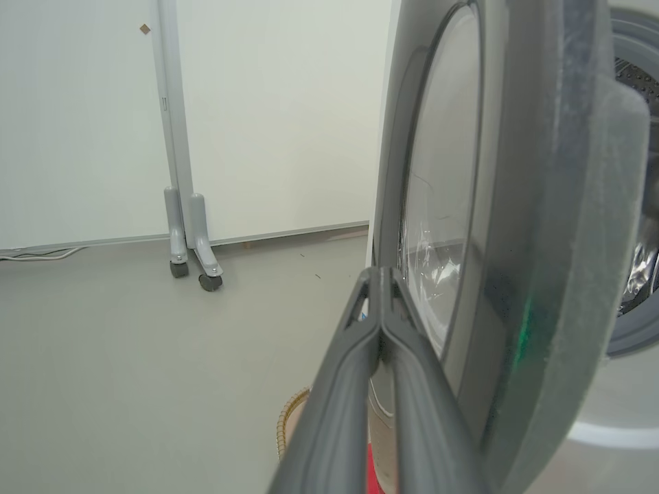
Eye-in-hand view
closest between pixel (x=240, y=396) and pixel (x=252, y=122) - pixel (x=240, y=396)
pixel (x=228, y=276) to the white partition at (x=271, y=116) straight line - 20.3 inches
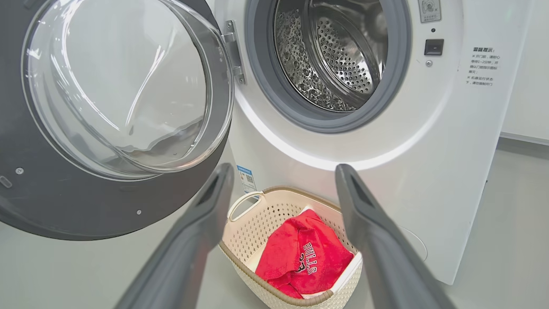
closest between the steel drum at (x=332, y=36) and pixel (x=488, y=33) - pixel (x=488, y=33)
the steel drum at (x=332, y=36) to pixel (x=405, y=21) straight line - 16.9 inches
